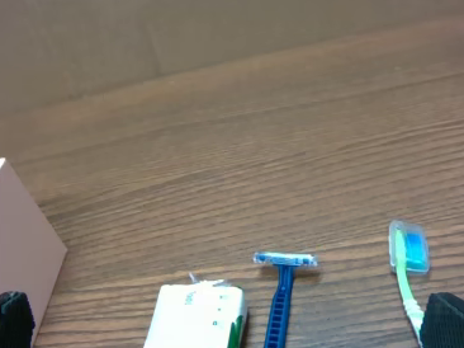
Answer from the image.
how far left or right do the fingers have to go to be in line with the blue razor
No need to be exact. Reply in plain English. It's 5 cm right.
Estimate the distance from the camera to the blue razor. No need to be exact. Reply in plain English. I'd estimate 28 cm.
